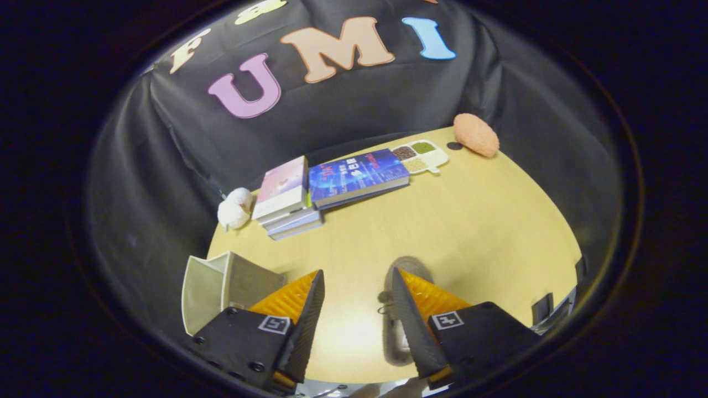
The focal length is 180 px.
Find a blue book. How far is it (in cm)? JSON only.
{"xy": [367, 174], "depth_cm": 48.1}
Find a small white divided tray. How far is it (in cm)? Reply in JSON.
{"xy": [418, 162], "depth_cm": 51.9}
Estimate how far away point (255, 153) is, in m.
0.710
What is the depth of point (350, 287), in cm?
33.0
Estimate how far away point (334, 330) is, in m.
0.270
